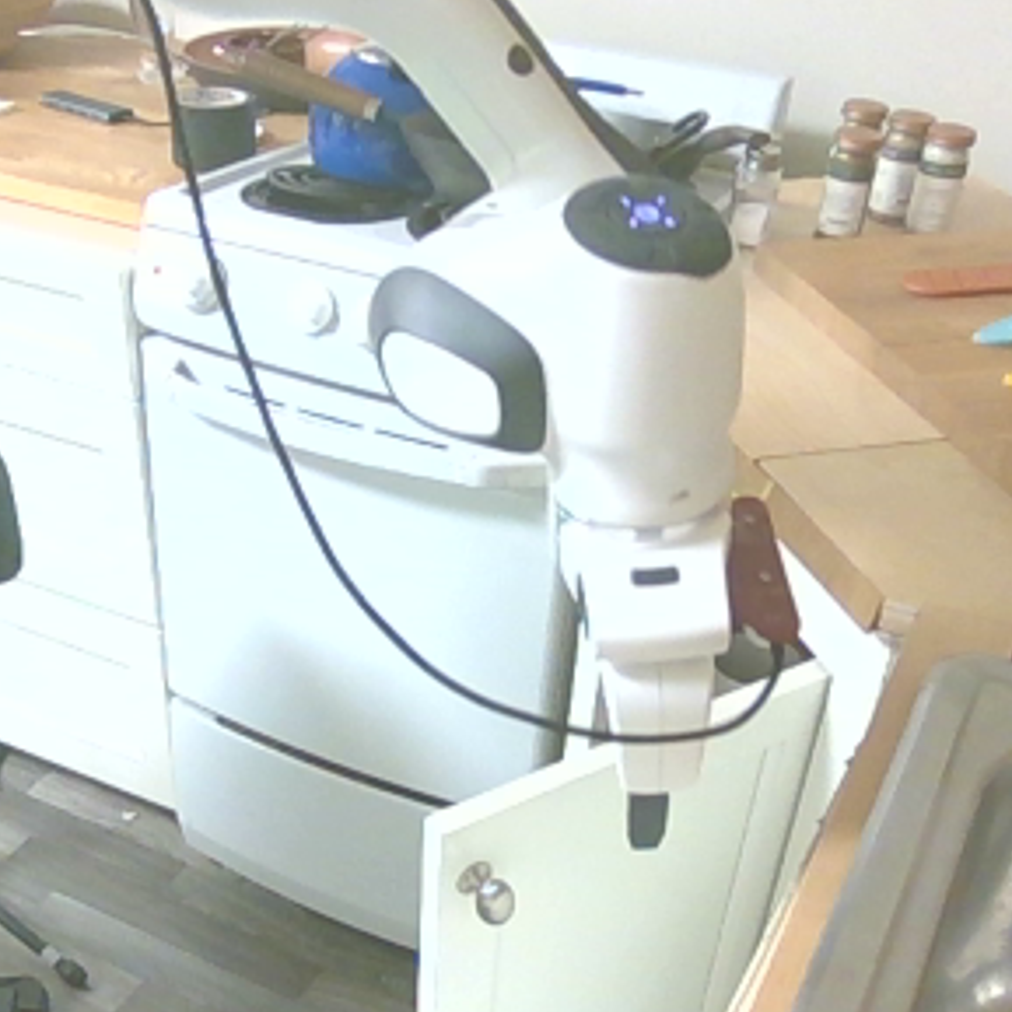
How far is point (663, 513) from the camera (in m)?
0.616
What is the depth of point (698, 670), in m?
0.624
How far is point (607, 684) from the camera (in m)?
0.628
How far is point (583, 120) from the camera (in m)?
0.669
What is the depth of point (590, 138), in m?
0.668
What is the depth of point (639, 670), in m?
0.626
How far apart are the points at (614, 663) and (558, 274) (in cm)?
17.4
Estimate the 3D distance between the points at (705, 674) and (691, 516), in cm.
7.2
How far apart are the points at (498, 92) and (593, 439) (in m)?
0.192
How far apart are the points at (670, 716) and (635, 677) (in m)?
0.025
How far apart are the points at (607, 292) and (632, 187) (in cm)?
5.3
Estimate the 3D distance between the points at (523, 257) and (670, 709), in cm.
21.0
